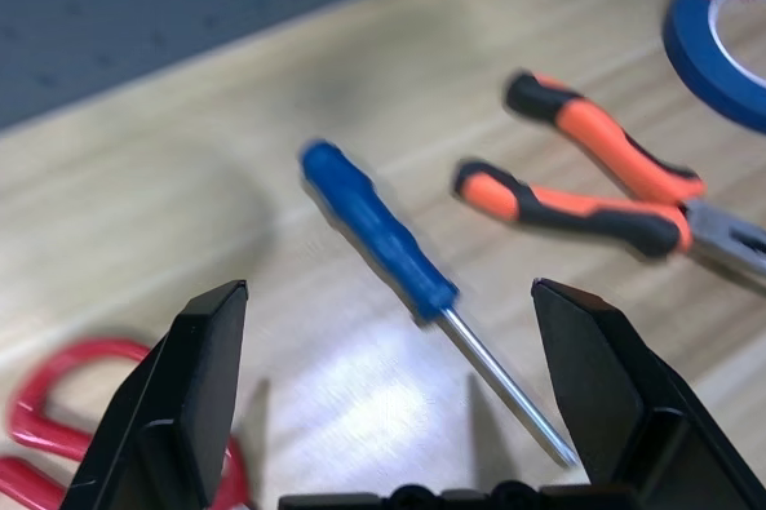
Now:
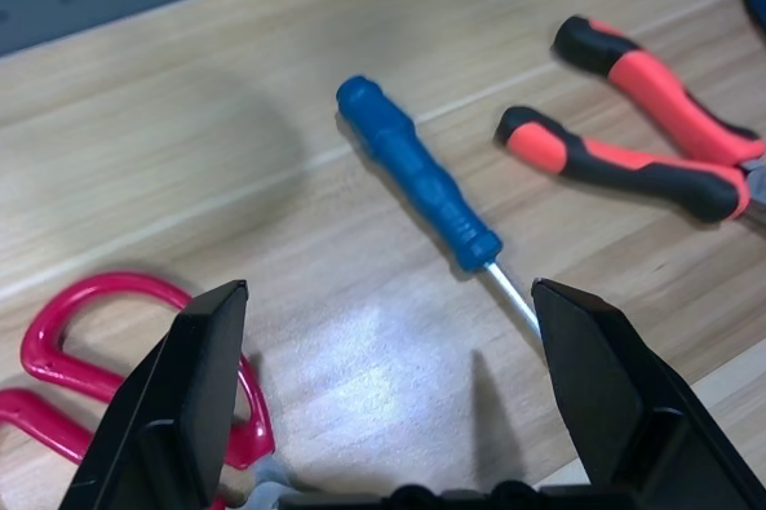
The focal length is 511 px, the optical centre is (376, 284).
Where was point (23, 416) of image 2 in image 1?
[9, 482]
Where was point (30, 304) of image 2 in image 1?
[15, 372]
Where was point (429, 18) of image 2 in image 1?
[386, 80]
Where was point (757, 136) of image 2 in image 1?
[694, 175]
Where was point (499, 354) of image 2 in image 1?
[461, 396]
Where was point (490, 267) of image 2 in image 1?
[448, 314]
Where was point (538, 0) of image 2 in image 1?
[487, 57]
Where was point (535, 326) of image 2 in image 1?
[494, 368]
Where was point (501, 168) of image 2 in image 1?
[456, 219]
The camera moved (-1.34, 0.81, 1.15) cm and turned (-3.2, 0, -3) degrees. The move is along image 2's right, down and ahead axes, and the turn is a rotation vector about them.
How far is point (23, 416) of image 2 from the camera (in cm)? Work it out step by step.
In image 1: (9, 482)
Lens distortion: small
Corrected for the turn = (9, 482) rotated by (3.2, 0, 3) degrees = (7, 431)
Parallax in x = 7 - 23 = -16 px
Pixels from centre = 7 - 376 = -369 px
Depth = (focal length × move right - pixels from centre × move ahead) / parallax = (511 × (-1.34) - (-369) × 1.15) / (-16) = (-684.74 - (-424.35)) / (-16) = -260.39 / (-16) = 16.3 cm
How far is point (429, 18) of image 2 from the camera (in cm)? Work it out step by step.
In image 1: (386, 80)
Lens distortion: small
Corrected for the turn = (386, 80) rotated by (3.2, 0, 3) degrees = (398, 47)
Parallax in x = 398 - 429 = -31 px
Pixels from centre = 398 - 376 = 22 px
Depth = (focal length × move right - pixels from centre × move ahead) / parallax = (511 × (-1.34) - 22 × 1.15) / (-31) = (-684.74 - 25.3) / (-31) = -710.04 / (-31) = 22.9 cm
